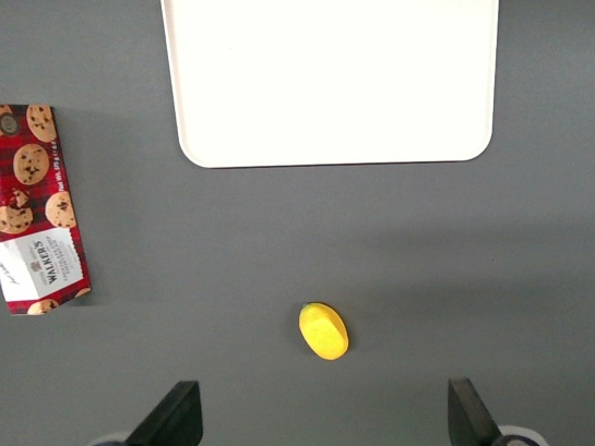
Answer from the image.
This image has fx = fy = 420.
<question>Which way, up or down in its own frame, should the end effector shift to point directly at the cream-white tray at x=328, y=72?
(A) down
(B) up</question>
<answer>(B)</answer>
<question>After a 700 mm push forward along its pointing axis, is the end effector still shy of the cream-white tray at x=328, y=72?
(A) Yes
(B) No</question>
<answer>(B)</answer>
